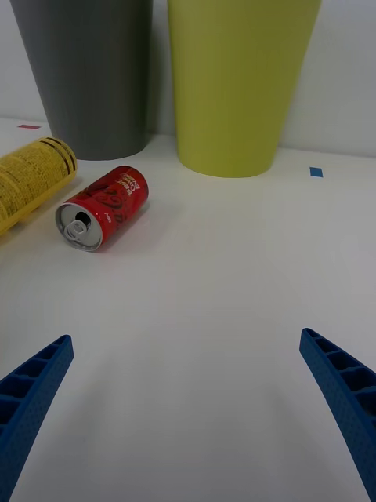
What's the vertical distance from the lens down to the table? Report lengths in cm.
about 19.1 cm
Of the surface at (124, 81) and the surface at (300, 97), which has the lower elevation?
the surface at (300, 97)
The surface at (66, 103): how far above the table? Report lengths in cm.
about 8.8 cm
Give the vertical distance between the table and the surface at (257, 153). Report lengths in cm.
about 3.6 cm
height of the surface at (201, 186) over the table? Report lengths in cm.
about 0.0 cm
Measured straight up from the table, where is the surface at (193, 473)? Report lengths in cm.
about 0.0 cm
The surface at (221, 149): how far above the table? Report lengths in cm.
about 4.3 cm
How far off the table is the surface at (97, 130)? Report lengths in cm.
about 5.0 cm
